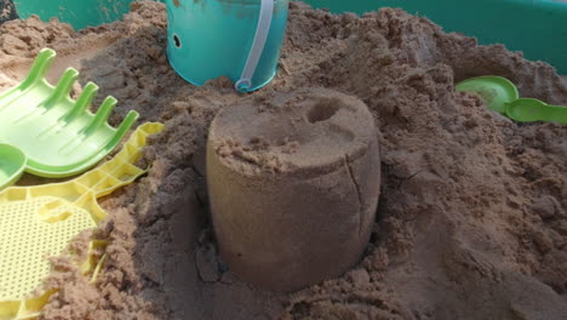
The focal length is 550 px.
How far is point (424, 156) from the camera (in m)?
0.54
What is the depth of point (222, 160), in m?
0.45
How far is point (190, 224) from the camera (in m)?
0.52
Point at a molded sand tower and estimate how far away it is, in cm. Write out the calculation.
Position in the image: (295, 186)
Opposite edges: (275, 290), (311, 91)
Size in the image = sqrt((311 - 275)^2 + (290 - 91)^2) = 202 px
True size ≈ 17.0 cm
Depth = focal length * true size / size in the image = 550 * 17.0 / 202 = 46.3 cm
